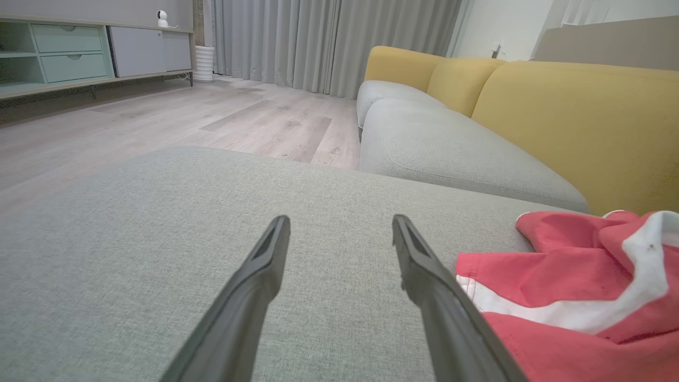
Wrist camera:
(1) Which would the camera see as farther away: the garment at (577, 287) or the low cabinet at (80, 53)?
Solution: The low cabinet
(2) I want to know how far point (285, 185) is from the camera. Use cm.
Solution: 34.5 cm
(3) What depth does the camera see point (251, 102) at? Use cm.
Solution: 240.0 cm
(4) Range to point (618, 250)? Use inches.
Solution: 7.2 in
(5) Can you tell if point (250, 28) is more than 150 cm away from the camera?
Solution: Yes
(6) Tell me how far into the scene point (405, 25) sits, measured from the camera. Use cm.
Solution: 309.7 cm
